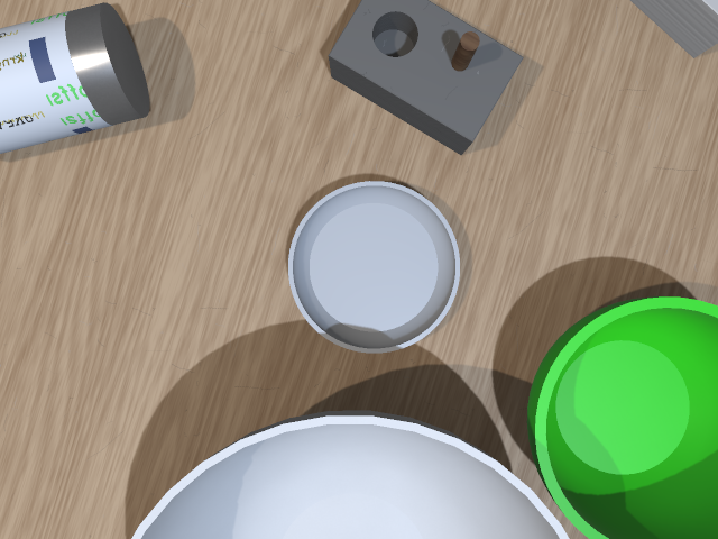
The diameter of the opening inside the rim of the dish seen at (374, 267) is 3.0 in.
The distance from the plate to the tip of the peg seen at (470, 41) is 1.0 in.
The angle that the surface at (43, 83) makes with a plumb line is 66°.
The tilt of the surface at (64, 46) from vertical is 86°.
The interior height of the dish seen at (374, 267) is 0.4 in.
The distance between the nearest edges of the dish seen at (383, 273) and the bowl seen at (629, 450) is 1.9 in.
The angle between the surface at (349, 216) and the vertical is 90°.
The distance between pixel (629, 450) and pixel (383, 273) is 5.8 in.
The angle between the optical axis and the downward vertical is 0°.
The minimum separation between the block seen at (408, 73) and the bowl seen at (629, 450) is 3.6 in.
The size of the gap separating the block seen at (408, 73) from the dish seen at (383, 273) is 1.1 in.
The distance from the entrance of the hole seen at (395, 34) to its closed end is 0.8 in.
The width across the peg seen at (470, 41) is 0.3 in.
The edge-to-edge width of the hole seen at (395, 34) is 0.8 in.
